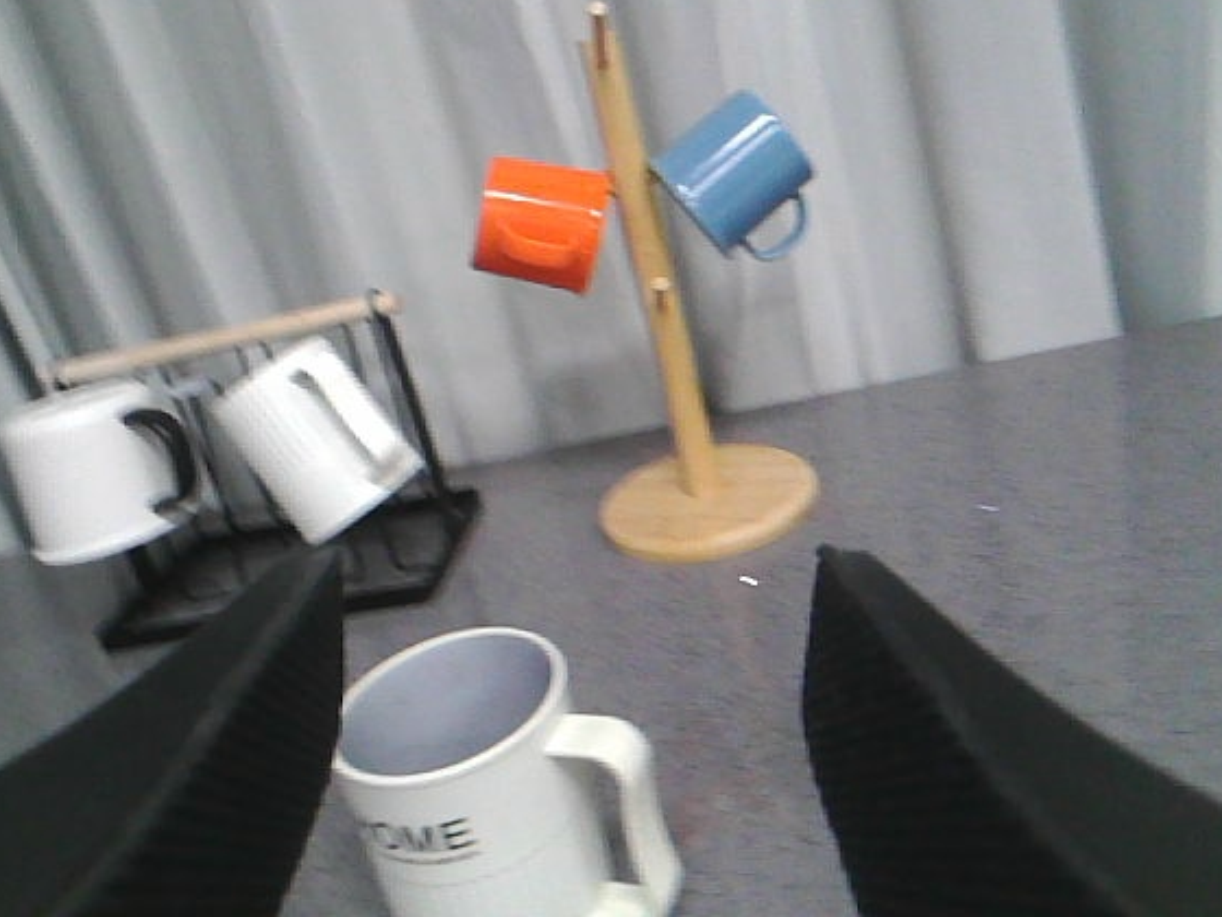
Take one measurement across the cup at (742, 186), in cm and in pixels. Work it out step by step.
Real size ≈ 6.9 cm
Endpoints: (697, 224), (795, 143)
Size in pixels = √((795 − 697)² + (224 − 143)²) = 127 px
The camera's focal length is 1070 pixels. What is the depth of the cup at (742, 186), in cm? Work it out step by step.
Distance = focal length × real size / size in pixels = 1070 × 6.9 / 127 = 58.1 cm
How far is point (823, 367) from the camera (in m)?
0.797
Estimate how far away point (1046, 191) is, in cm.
72.2
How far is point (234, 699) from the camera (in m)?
0.082
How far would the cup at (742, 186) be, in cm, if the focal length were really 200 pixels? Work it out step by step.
Distance = focal length × real size / size in pixels = 200 × 6.9 / 127 = 10.9 cm
